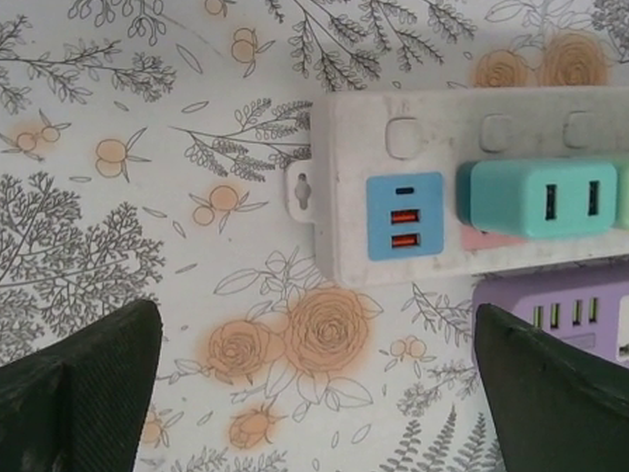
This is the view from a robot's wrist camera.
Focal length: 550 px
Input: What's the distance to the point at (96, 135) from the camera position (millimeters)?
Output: Somewhere near 213 millimeters.
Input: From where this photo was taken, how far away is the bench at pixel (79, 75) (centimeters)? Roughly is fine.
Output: Roughly 21 centimeters from the viewpoint.
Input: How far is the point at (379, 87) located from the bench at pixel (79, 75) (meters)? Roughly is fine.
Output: About 0.12 meters, straight-line.
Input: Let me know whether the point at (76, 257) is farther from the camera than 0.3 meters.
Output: no
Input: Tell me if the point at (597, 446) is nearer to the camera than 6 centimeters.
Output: no
